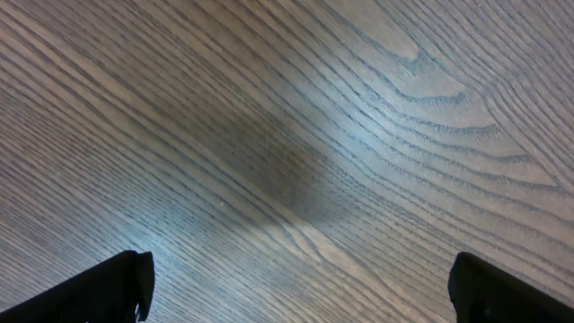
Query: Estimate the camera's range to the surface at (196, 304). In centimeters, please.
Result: About 20.2cm.
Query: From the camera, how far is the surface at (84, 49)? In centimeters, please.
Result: About 16.5cm.
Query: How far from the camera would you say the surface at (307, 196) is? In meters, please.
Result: About 0.190m.
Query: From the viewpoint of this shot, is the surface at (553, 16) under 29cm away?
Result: Yes.
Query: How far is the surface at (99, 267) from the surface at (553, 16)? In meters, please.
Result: About 0.254m.
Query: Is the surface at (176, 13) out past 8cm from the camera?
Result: Yes.
